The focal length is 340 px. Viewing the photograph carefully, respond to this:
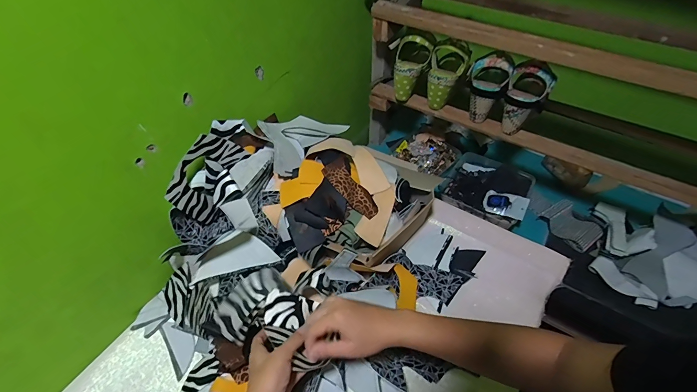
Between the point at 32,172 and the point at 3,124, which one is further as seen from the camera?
the point at 32,172

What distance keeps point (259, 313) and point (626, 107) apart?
83.7cm

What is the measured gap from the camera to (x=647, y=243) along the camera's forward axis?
761mm

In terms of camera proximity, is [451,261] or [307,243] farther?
[451,261]

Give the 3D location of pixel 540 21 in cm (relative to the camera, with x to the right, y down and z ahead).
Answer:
(41.3, -37.6, 73.5)

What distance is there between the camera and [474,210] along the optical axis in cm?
84.1

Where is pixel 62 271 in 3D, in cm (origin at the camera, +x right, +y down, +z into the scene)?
(-39.4, 10.4, 47.0)

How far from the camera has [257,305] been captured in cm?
47.5

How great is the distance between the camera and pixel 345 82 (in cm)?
94.3

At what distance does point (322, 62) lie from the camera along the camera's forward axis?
2.820ft

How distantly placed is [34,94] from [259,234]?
33.5 centimetres

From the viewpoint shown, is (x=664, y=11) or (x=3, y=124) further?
(x=664, y=11)

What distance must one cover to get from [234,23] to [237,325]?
46.2 cm

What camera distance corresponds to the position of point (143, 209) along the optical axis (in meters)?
0.533

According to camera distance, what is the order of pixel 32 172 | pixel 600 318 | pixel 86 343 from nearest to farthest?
1. pixel 32 172
2. pixel 86 343
3. pixel 600 318

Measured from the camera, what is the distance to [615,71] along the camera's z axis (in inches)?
23.13

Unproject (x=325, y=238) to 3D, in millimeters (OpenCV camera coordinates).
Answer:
(-39, 71, 572)

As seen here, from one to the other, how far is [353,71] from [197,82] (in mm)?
514

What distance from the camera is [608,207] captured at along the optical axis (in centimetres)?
88.3

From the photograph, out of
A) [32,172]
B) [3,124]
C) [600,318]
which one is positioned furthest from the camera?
[600,318]

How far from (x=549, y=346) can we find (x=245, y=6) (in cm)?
64.2

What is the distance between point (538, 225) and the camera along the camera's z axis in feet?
2.859

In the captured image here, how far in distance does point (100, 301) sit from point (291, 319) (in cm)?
32.0
